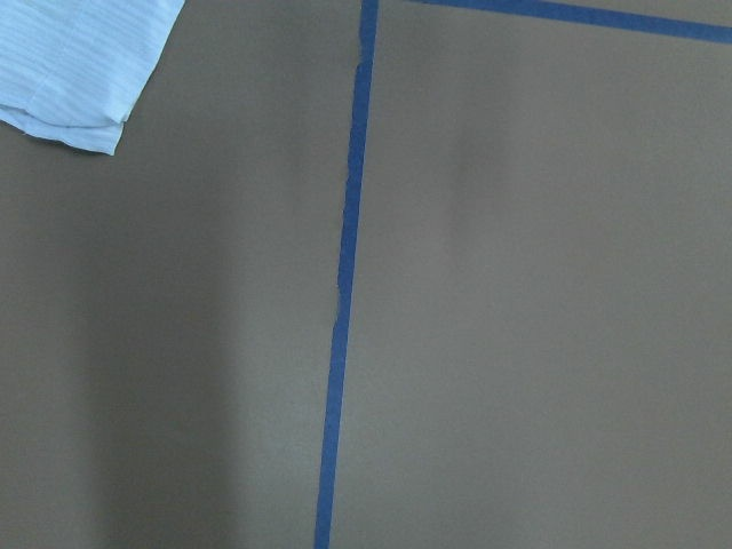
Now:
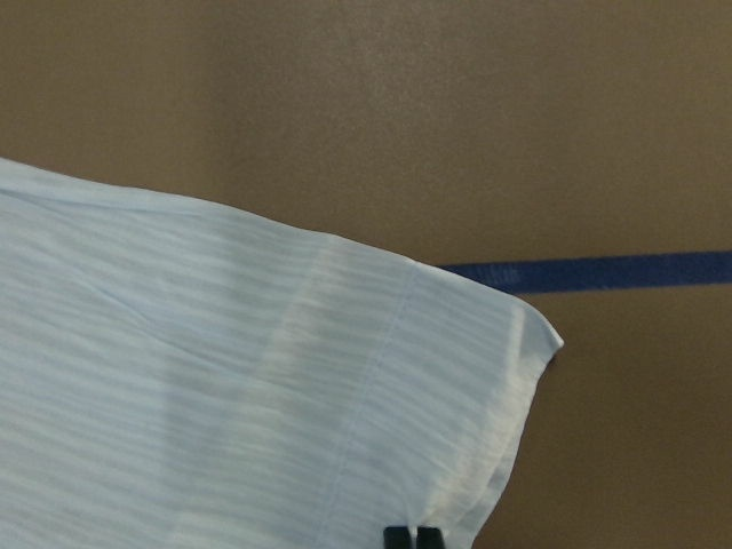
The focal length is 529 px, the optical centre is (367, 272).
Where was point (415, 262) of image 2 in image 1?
out of view
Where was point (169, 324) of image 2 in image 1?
out of view
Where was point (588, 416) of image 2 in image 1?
[201, 42]
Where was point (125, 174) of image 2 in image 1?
out of view
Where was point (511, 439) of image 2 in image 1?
[159, 46]
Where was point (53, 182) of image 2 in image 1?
out of view
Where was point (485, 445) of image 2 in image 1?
[143, 45]
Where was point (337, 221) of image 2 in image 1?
out of view
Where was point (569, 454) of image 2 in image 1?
[189, 60]
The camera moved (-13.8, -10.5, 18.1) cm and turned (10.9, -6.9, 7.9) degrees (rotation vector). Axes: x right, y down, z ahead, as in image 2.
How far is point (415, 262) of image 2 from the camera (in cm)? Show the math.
Same point in image 1: out of view, so can't triangulate
Depth ~ 16.6 cm
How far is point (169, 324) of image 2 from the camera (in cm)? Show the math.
Same point in image 1: out of view, so can't triangulate
Depth ~ 16.6 cm
